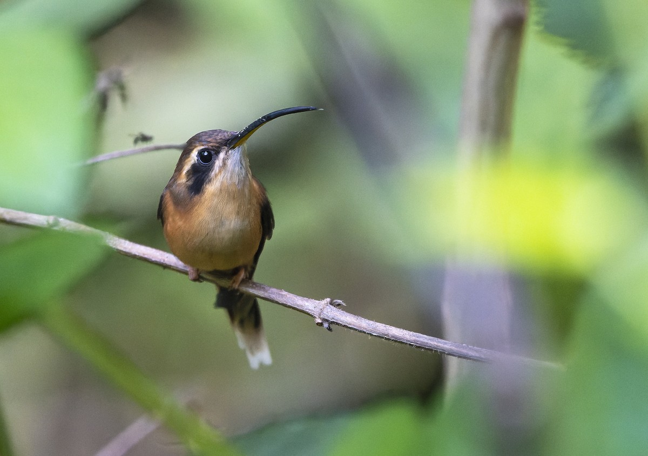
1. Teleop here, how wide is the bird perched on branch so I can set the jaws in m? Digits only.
0.031
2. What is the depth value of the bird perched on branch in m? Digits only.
0.266
